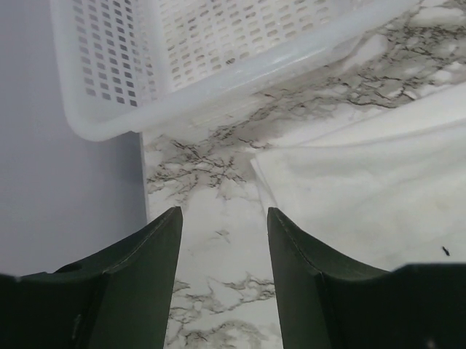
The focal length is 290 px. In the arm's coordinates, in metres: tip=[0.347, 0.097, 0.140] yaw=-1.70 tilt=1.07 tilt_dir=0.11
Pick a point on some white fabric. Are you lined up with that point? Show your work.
White fabric: pixel (376, 187)
Spot straight below the gripper: (280, 216)
Gap right in the picture ~ 0.081 m
Gap up in the picture ~ 0.024 m
Picture right, in the arm's axes = (cos(yaw), sin(yaw)) = (cos(-1.70), sin(-1.70)) = (-0.129, -0.992)
Picture up, in the arm's axes = (-sin(yaw), cos(yaw)) = (0.992, -0.129)
Move = gap right * picture right + gap up * picture up = 0.081 * (-0.129, -0.992) + 0.024 * (0.992, -0.129) = (0.013, -0.083) m
Goal = tip + move = (0.347, 0.097) + (0.013, -0.083) = (0.360, 0.014) m
Length of the move = sqrt(0.013**2 + (-0.083)**2) = 0.084 m
Lined up (within 0.02 m)? 0.084 >= 0.02, so no
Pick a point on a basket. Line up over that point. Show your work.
Basket: pixel (164, 65)
Spot straight below the gripper: (280, 216)
Gap right in the picture ~ -0.124 m
Gap up in the picture ~ 0.167 m
Picture right, in the arm's axes = (cos(yaw), sin(yaw)) = (cos(-1.70), sin(-1.70)) = (-0.129, -0.992)
Picture up, in the arm's axes = (-sin(yaw), cos(yaw)) = (0.992, -0.129)
Move = gap right * picture right + gap up * picture up = -0.124 * (-0.129, -0.992) + 0.167 * (0.992, -0.129) = (0.182, 0.101) m
Goal = tip + move = (0.347, 0.097) + (0.182, 0.101) = (0.529, 0.198) m
Length of the move = sqrt(0.182**2 + 0.101**2) = 0.208 m
Already lined up (within 0.02 m)? 0.208 >= 0.02, so no
